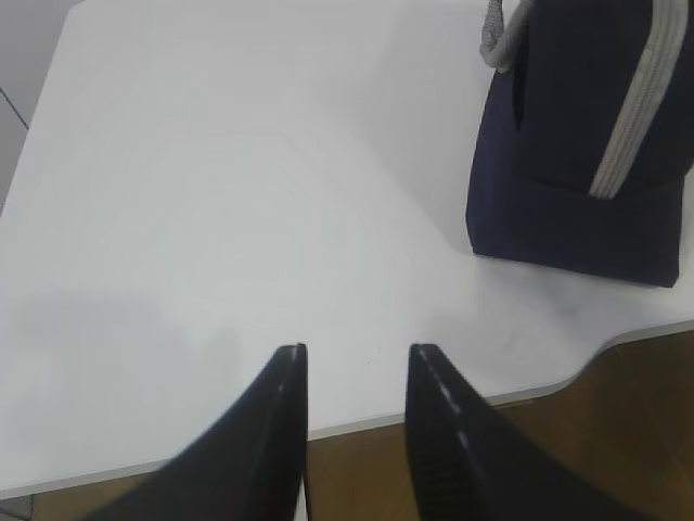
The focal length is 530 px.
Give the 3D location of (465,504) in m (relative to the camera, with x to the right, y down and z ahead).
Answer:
(0.016, 0.035, 0.072)

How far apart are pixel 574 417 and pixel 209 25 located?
0.959m

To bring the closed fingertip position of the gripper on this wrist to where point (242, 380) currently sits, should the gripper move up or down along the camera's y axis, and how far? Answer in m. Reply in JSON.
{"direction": "down", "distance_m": 0.058}

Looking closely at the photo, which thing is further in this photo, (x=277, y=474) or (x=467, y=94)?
(x=467, y=94)

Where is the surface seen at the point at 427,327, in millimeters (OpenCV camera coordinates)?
(57, 59, 375)

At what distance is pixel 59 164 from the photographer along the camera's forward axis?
52.4 centimetres

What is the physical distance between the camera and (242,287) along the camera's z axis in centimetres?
41.2

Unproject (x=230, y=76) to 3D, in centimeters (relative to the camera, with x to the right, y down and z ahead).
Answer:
(-12.8, -18.3, 58.7)

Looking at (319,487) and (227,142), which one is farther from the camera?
(319,487)

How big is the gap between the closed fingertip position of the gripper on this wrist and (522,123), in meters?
0.218

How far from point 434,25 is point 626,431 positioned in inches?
34.08

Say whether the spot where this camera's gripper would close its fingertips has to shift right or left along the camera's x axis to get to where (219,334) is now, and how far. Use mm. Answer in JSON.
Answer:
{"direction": "left", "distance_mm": 95}

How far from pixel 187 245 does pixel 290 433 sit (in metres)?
0.375

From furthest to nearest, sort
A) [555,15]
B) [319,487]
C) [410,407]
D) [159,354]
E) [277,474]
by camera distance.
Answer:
1. [319,487]
2. [159,354]
3. [555,15]
4. [410,407]
5. [277,474]

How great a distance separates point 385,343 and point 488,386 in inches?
2.87

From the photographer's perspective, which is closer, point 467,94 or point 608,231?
point 608,231

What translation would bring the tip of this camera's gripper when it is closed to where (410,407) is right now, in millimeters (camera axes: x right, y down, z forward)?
(11, -1, -8)

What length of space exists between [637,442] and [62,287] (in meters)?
1.037

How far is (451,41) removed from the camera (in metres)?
0.585

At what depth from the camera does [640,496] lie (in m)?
0.964

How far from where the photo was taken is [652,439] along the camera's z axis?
1025mm

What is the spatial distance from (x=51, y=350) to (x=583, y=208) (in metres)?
0.377

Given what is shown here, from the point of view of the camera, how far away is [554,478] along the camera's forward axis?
7.0cm

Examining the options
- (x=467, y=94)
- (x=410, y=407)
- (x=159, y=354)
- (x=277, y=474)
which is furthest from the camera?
(x=467, y=94)

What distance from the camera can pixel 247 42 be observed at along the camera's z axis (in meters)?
0.626

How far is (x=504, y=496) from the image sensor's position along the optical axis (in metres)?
0.065

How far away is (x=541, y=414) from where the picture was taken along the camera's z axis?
1.076 meters
